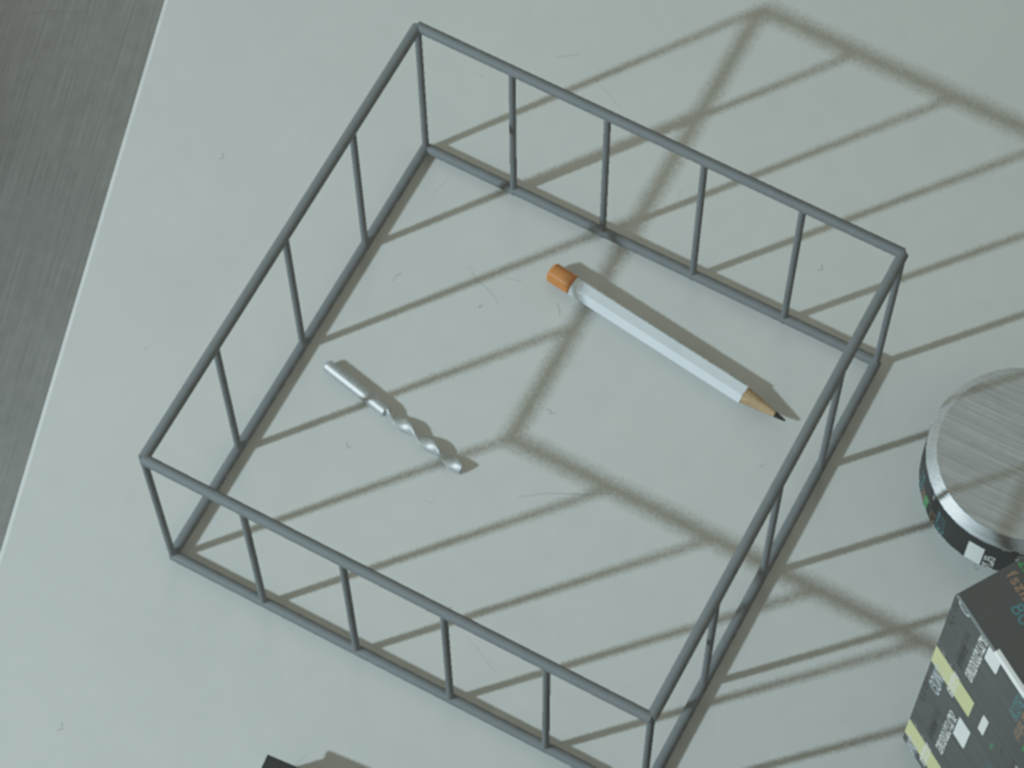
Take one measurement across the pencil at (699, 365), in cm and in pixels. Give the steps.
Real size ≈ 12.5 cm
Edge pixels: (549, 270), (784, 420)
Apparent size = sqrt((784 - 549)^2 + (420 - 270)^2) = 279 px
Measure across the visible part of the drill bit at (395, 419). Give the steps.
Real size ≈ 7.8 cm
Edge pixels: (325, 364), (461, 470)
Apparent size = sqrt((461 - 325)^2 + (470 - 364)^2) = 172 px
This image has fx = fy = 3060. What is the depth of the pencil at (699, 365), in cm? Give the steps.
Depth = focal length * real size / apparent size = 3060 * 12.5 / 279 = 137.1 cm
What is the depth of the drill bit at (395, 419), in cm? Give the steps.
Depth = focal length * real size / apparent size = 3060 * 7.8 / 172 = 138.8 cm
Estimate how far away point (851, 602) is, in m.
1.308
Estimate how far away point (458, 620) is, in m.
1.186
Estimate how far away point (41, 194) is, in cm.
227.9
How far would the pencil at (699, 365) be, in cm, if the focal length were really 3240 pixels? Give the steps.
Depth = focal length * real size / apparent size = 3240 * 12.5 / 279 = 145.2 cm
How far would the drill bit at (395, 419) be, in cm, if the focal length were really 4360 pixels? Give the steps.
Depth = focal length * real size / apparent size = 4360 * 7.8 / 172 = 197.7 cm
